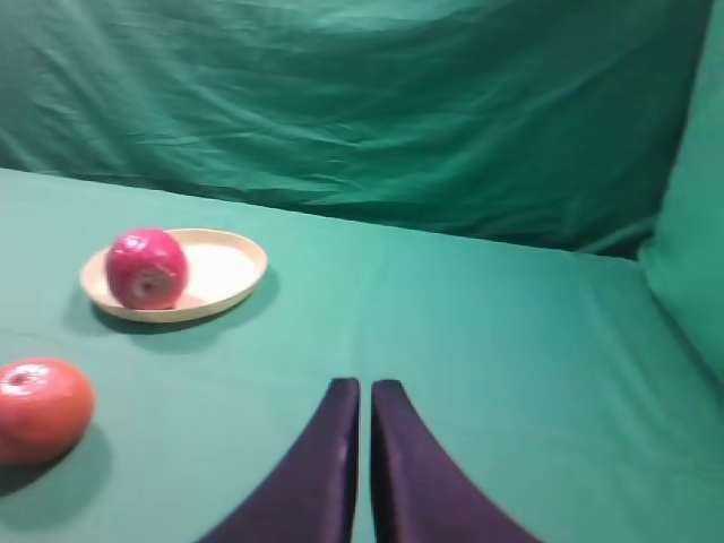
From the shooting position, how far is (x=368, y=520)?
33.1 centimetres

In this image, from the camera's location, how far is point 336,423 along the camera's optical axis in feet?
0.315

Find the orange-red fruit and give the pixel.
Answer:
(42, 411)

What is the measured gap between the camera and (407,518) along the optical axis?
0.071 m

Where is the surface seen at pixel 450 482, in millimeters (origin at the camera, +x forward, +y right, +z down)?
(80, 13, 31)

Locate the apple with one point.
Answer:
(148, 268)

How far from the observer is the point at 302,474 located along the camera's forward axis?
0.081 meters

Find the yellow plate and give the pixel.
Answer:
[227, 273]

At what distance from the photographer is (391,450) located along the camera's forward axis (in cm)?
8.8

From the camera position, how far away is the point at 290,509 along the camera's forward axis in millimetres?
72

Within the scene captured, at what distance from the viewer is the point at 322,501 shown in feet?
0.242

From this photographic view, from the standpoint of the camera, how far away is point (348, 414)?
0.099 metres

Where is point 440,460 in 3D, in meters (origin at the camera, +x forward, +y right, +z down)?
(0.086, 0.012, 0.031)
